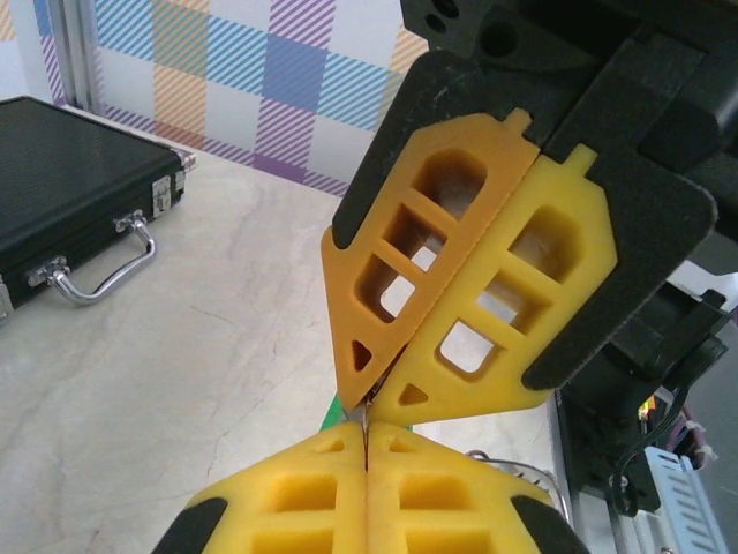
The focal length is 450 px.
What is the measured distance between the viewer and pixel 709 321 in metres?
0.307

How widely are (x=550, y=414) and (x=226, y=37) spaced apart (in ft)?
2.079

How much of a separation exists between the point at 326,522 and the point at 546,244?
0.057 meters

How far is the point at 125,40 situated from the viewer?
67.3 cm

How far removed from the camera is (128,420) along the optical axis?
12.00 inches

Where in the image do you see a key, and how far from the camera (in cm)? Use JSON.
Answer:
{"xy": [359, 413], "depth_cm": 9.2}

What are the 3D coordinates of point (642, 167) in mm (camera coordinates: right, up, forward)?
(40, 16, 64)

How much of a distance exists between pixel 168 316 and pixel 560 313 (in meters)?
0.371

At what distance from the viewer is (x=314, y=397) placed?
0.357m

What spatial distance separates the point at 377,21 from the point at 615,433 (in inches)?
21.43

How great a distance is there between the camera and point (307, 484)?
0.072 metres

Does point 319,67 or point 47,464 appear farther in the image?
point 319,67

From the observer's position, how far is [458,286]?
78 millimetres

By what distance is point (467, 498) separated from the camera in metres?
0.067

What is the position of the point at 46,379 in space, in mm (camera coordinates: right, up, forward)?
(-221, -70, 314)

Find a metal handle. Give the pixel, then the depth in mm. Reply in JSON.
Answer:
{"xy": [110, 283], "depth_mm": 388}

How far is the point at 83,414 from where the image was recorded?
0.985 ft

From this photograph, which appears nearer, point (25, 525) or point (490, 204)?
point (490, 204)

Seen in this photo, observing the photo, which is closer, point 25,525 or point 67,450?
point 25,525
